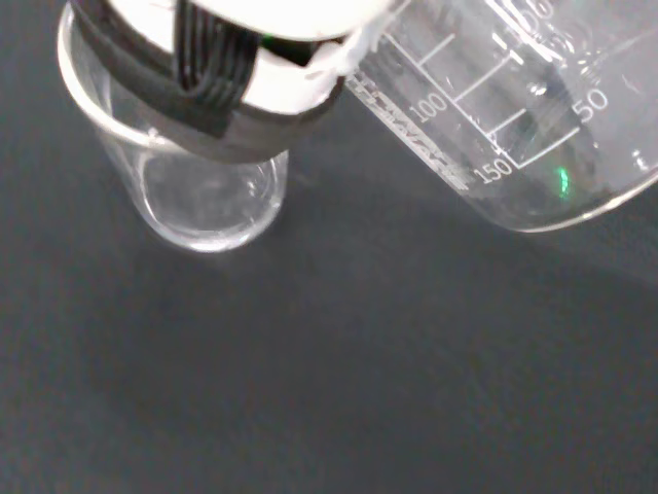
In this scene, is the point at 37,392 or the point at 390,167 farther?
the point at 390,167

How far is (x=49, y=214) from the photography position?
263 millimetres

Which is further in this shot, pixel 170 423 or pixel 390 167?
pixel 390 167

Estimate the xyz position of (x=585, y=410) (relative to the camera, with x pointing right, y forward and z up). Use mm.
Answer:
(105, 263, -67)

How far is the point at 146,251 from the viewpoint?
26.3cm

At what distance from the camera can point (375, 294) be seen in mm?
268

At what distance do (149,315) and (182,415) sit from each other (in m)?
0.04

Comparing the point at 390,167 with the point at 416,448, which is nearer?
the point at 416,448

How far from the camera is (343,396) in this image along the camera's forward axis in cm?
25.4

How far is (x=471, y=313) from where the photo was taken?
0.27 meters

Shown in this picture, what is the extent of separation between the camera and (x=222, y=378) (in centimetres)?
25.1

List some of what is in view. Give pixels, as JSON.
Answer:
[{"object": "held beaker", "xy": [525, 114]}]

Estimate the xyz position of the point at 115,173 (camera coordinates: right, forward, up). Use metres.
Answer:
(-0.093, 0.272, 0.032)

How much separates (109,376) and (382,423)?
0.11 m

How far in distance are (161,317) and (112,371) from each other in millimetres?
27

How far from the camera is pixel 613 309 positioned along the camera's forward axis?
0.912 feet

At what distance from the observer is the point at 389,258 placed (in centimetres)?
27.4

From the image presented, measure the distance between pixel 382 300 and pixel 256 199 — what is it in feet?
0.23
